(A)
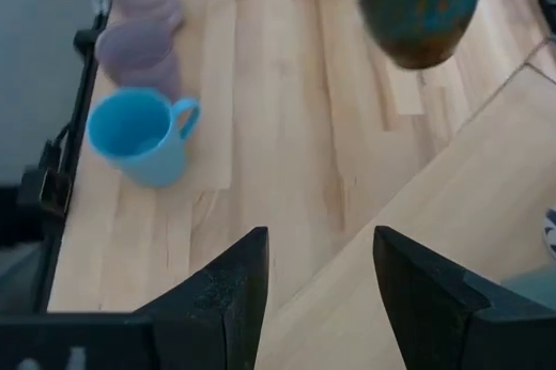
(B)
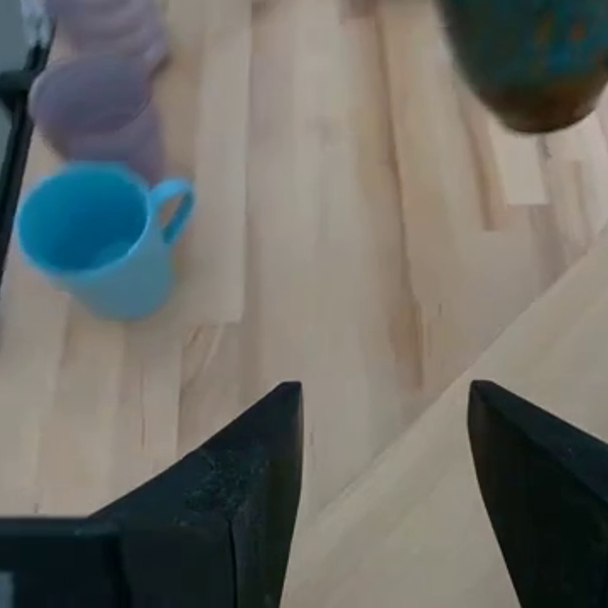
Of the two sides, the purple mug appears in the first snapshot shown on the left.
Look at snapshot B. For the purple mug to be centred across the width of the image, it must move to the right.
